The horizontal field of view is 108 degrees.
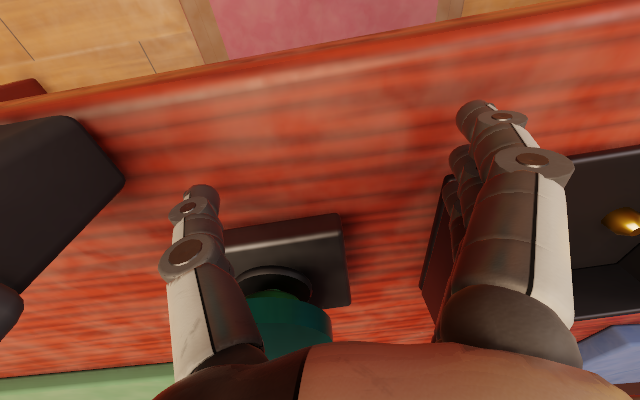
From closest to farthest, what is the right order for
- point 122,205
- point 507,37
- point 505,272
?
1. point 505,272
2. point 507,37
3. point 122,205

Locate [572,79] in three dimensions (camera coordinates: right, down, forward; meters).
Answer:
(0.149, -0.071, 0.138)

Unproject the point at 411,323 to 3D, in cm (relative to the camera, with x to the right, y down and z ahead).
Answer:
(13.6, 18.4, 34.9)

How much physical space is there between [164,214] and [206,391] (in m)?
0.177

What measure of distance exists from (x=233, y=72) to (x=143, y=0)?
0.833 meters

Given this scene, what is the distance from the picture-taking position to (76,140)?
0.126 m

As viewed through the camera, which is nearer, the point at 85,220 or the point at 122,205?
the point at 85,220

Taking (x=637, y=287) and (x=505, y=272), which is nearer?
(x=505, y=272)

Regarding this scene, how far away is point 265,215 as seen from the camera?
0.190 m

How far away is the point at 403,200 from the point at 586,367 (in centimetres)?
61.8

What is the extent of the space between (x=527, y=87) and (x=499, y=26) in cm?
4.1

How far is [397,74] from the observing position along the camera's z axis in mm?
130

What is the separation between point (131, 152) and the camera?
0.148 meters

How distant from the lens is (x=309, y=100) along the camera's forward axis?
0.135m

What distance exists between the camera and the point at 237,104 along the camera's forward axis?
0.439 ft

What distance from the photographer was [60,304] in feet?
0.824

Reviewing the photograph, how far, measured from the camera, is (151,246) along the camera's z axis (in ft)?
0.668

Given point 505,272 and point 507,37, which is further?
point 507,37

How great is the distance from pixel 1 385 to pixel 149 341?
0.883 feet

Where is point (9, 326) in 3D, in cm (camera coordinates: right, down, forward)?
(-11.1, 4.5, 8.4)

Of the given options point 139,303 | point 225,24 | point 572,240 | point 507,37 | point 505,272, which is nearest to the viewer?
point 505,272

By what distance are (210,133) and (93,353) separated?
16.41 inches

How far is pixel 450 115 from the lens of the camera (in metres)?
0.147
